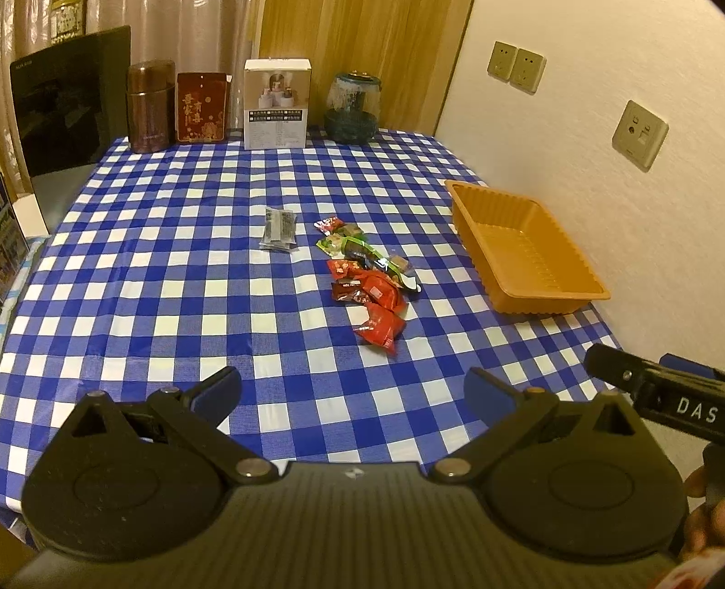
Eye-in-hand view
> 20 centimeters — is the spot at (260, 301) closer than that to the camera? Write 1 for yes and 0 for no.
0
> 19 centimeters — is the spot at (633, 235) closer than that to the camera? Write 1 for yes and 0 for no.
0
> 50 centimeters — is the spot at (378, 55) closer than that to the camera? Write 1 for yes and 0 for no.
0
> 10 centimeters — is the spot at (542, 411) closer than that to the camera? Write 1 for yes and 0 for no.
1
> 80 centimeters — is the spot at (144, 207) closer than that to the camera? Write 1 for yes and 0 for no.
1
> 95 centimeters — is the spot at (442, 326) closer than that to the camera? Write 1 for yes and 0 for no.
1
